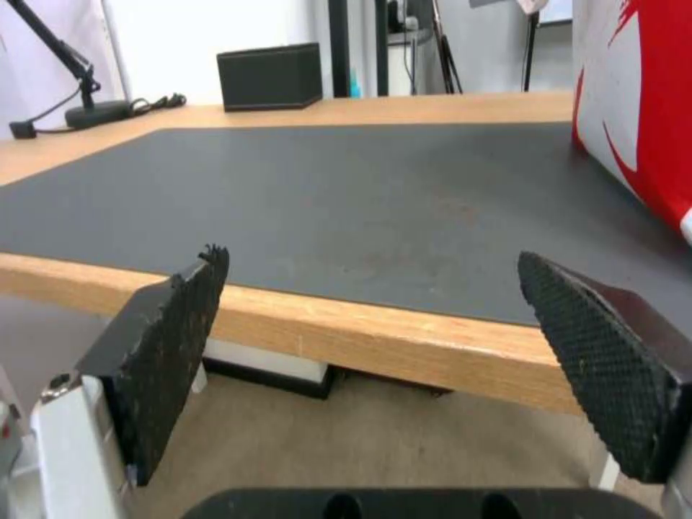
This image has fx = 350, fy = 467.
Camera distance of pixel <130, 194> in centimetres? Just the number.
=> 42.1
Camera distance of pixel <49, 67> in centimetres? Just the number.
=> 91.4
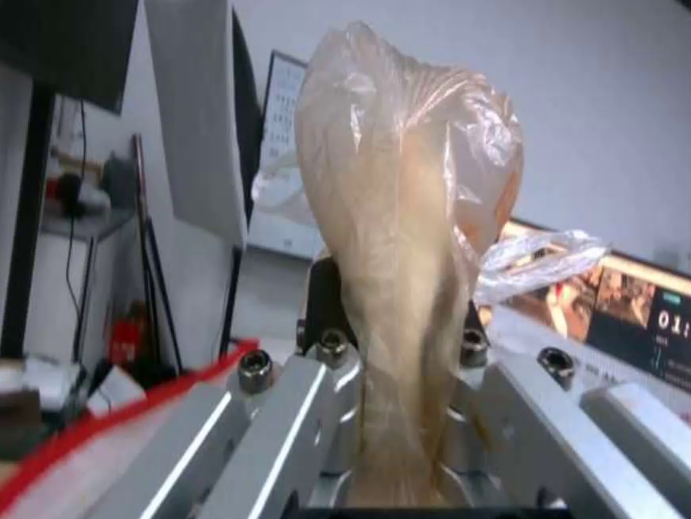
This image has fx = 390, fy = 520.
Camera distance of pixel <543, 108> in centimetres? Just the number.
=> 303.7
Camera distance of pixel <618, 56> in centimetres? Just the number.
=> 315.2
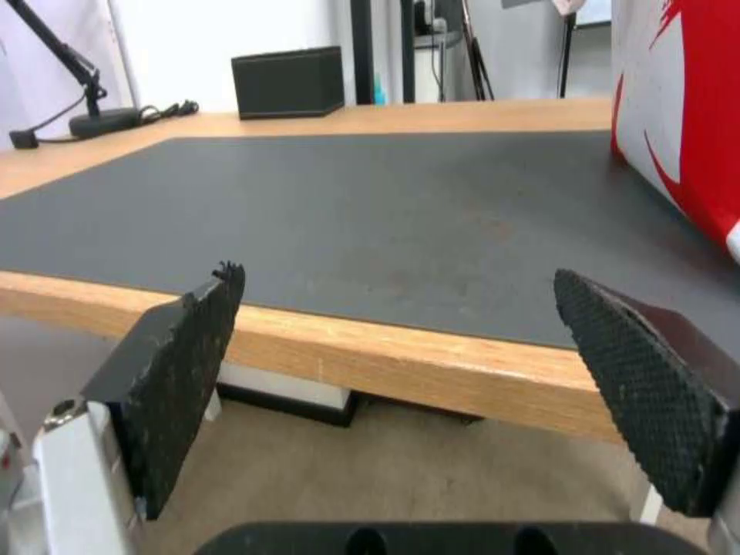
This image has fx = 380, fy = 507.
Camera distance of pixel <452, 270> in centimetres? Just the number.
=> 27.0
Camera distance of pixel <23, 171> in centimetres? Just the number.
=> 62.5
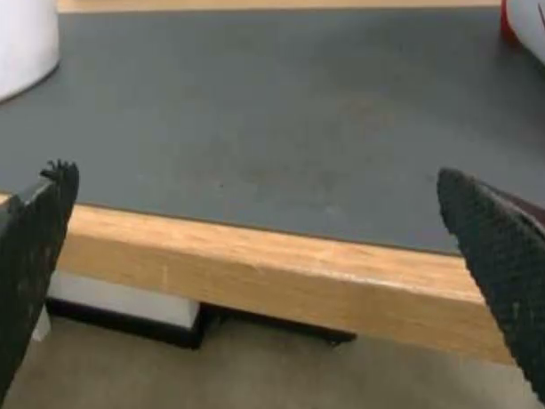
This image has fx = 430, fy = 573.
Camera distance of pixel <262, 353> in centimetres? Just the number.
=> 121.1
Camera distance of pixel <124, 367> in centimetres? Just the number.
=> 118.5
